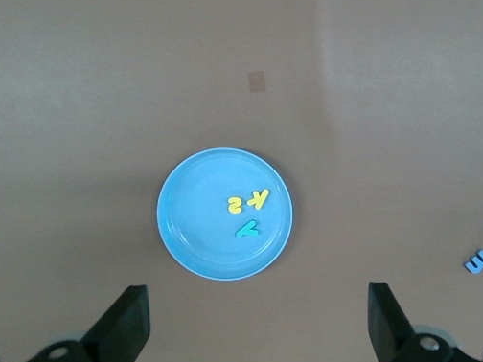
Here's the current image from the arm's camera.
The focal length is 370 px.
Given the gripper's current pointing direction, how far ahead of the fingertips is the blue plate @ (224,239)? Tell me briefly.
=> 39 centimeters ahead.
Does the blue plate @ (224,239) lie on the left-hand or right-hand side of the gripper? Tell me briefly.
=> Looks like left.
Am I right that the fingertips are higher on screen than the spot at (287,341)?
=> Yes.
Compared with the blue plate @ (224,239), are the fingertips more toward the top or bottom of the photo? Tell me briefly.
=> The fingertips are closer to the bottom edge than the blue plate @ (224,239).
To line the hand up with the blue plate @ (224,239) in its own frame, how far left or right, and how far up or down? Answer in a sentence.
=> You'd move 8 centimeters to the left and 11 centimeters down.
